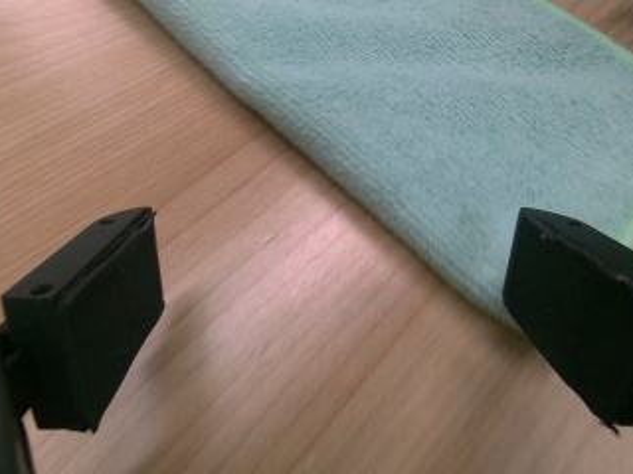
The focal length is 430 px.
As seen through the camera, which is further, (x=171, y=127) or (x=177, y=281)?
(x=171, y=127)

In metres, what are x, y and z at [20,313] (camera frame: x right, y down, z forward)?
(-0.044, 0.011, 0.062)

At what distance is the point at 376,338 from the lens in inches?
4.49

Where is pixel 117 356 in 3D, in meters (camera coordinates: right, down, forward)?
(-0.036, 0.022, 0.077)

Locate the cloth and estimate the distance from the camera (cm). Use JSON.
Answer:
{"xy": [481, 127], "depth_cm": 14.6}

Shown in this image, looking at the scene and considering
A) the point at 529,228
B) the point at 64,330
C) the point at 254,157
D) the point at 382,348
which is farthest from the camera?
the point at 254,157

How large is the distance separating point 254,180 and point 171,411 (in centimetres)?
6.9

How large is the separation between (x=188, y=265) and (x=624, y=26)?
0.653ft

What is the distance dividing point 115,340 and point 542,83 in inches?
6.40

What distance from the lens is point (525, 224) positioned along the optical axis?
0.091 m

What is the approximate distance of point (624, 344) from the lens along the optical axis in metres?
0.068

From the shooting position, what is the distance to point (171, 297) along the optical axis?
11.5 cm

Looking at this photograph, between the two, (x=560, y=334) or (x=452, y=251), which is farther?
(x=452, y=251)

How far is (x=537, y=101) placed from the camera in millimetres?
153

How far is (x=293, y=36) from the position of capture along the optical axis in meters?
0.155

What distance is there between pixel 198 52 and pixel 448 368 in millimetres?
132

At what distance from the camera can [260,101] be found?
14.2 centimetres

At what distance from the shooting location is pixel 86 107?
142mm
